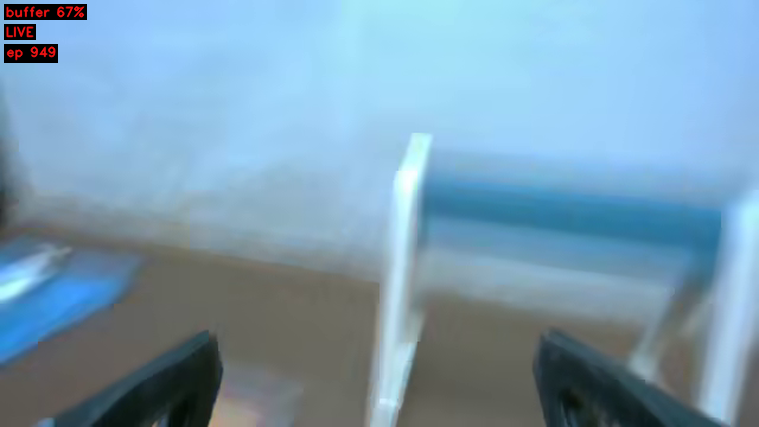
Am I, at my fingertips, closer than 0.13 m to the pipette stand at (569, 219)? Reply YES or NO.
NO.
